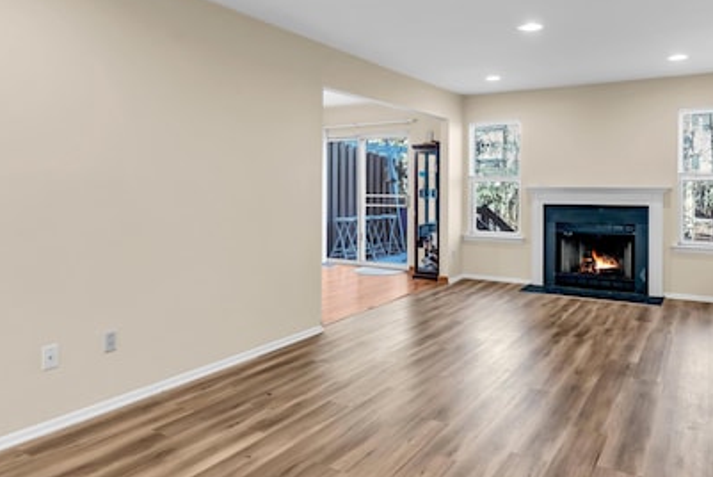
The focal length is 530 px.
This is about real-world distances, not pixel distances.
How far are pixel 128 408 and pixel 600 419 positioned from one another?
8.81ft

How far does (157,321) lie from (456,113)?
4.85m

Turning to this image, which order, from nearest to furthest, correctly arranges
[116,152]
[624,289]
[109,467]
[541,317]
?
[109,467], [116,152], [541,317], [624,289]

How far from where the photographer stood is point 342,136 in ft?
28.6

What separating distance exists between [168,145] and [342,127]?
528cm

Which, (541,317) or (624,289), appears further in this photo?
(624,289)

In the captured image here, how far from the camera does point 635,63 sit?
4959 mm

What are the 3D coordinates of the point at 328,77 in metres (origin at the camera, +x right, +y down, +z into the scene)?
(-0.24, -1.46, 4.71)

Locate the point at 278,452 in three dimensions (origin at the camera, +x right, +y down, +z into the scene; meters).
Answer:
(-0.36, 1.02, 2.73)

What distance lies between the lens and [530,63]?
5104 mm

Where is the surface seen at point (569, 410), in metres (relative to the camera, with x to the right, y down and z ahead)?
(1.24, 0.98, 3.07)

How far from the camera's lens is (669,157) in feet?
18.6

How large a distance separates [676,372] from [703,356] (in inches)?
19.7

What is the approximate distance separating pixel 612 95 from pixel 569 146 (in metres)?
0.78

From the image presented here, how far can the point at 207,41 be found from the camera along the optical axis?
3646mm

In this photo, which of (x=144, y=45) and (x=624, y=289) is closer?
(x=144, y=45)

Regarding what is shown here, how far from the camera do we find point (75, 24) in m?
2.95

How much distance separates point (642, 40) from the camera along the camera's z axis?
13.6ft

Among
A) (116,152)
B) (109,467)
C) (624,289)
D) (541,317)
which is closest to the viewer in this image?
(109,467)

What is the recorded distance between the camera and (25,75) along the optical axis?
110 inches

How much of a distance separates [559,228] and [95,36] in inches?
211

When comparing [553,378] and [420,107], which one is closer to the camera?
[553,378]

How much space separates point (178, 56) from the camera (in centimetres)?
348
